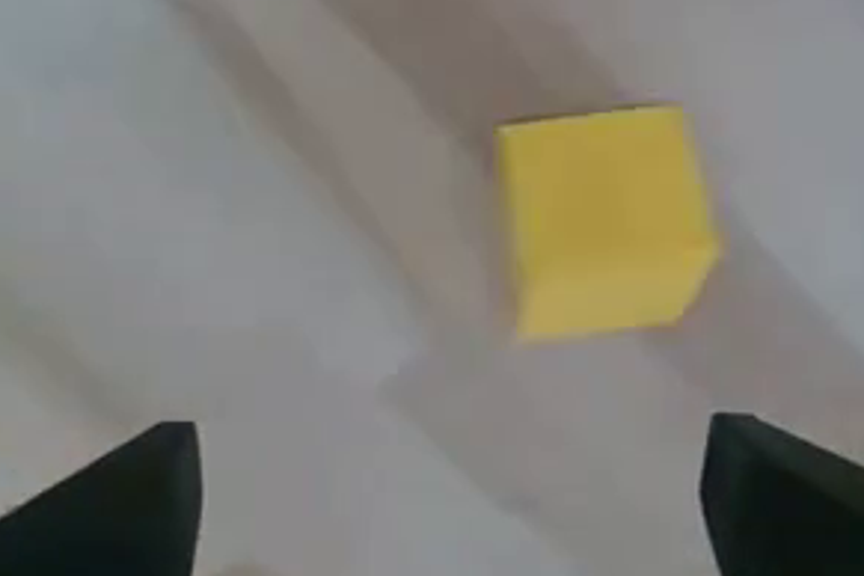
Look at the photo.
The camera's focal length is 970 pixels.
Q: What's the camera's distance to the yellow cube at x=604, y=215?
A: Approx. 16.7 cm.
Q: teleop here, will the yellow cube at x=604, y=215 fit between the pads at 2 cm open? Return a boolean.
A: False
